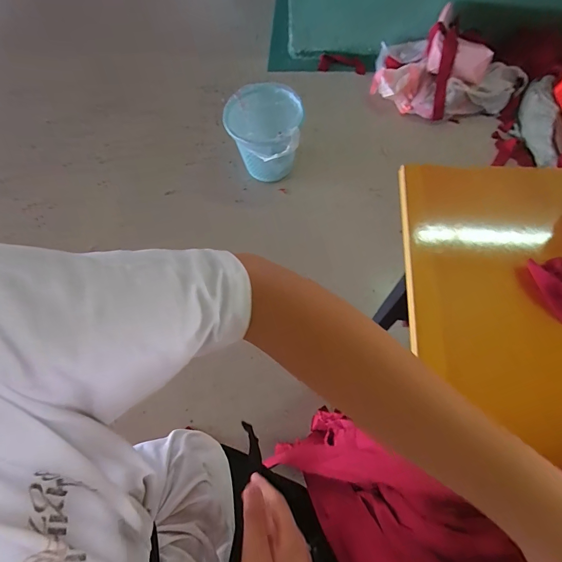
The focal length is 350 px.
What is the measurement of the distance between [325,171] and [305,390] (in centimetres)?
100.0

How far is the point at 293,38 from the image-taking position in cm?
152.0

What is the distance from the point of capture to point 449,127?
1.375 metres

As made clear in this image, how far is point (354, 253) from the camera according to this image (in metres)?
1.292

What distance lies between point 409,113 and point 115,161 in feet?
4.015

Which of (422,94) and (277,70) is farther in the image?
(277,70)

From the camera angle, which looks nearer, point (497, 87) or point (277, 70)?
point (497, 87)

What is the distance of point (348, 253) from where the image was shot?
4.220 feet

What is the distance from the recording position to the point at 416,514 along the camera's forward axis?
0.994 ft

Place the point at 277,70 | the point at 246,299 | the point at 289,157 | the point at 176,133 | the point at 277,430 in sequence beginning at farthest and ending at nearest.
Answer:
the point at 277,70 > the point at 176,133 > the point at 289,157 > the point at 277,430 > the point at 246,299

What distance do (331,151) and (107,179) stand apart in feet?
3.133

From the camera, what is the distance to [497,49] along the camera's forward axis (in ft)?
4.322

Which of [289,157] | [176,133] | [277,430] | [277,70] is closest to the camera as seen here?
[277,430]

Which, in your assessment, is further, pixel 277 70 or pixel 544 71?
pixel 277 70

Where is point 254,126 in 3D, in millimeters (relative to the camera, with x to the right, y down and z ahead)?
(-94, -553, 1238)

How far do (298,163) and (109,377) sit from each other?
1.538m

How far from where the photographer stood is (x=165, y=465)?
1.448 feet

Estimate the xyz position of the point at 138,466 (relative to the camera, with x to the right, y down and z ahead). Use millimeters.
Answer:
(-121, 157, 294)

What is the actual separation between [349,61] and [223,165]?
757mm

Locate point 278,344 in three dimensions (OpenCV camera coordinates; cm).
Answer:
(-0.2, 4.7, 25.6)

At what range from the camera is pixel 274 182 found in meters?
1.329

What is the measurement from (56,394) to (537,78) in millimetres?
1755

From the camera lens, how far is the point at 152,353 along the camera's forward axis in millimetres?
211
